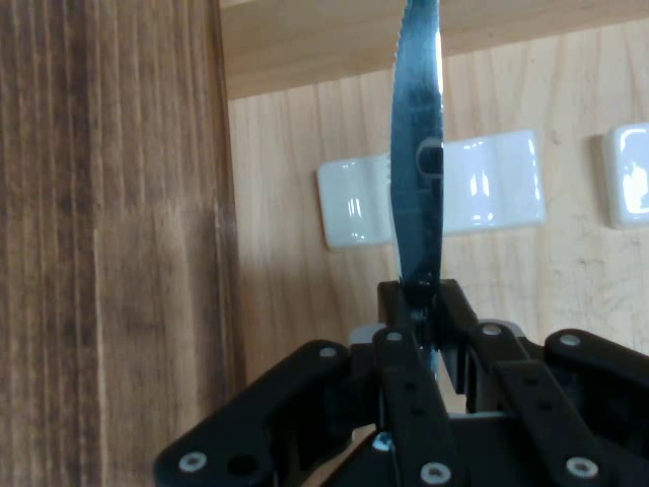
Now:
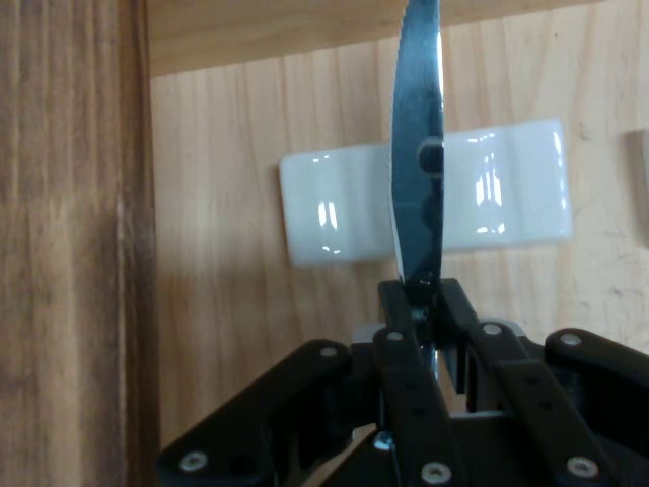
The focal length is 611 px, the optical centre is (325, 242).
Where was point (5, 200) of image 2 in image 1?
[136, 203]
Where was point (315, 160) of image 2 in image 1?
[345, 166]
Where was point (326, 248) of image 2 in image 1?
[354, 234]
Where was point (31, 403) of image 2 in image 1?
[162, 338]
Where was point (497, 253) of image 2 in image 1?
[488, 234]
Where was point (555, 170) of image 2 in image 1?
[531, 169]
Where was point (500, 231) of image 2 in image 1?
[489, 218]
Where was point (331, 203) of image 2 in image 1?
[357, 199]
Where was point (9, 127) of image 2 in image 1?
[136, 153]
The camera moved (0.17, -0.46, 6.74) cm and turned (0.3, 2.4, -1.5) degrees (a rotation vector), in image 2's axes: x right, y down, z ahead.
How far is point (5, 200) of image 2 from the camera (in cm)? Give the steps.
Same point in image 1: (136, 203)
Lens distortion: small
Corrected for the turn = (136, 203) rotated by (-0.3, -2.4, 1.5) degrees = (109, 200)
Disparity in x = 109 - 5 = 104 px
Pixels from centre = 109 - 325 = -216 px
Depth = (focal length * move right - pixels from centre * move ahead) / disparity = (611 * 0.17 - (-216) * 6.74) / 104 = (103.87 - (-1455.84)) / 104 = 1559.71 / 104 = 15.0 cm
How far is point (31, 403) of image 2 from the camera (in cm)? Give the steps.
Same point in image 1: (162, 338)
Lens distortion: small
Corrected for the turn = (162, 338) rotated by (-0.3, -2.4, 1.5) degrees = (132, 338)
Disparity in x = 132 - 31 = 101 px
Pixels from centre = 132 - 325 = -193 px
Depth = (focal length * move right - pixels from centre * move ahead) / disparity = (611 * 0.17 - (-193) * 6.74) / 101 = (103.87 - (-1300.82)) / 101 = 1404.69 / 101 = 13.9 cm
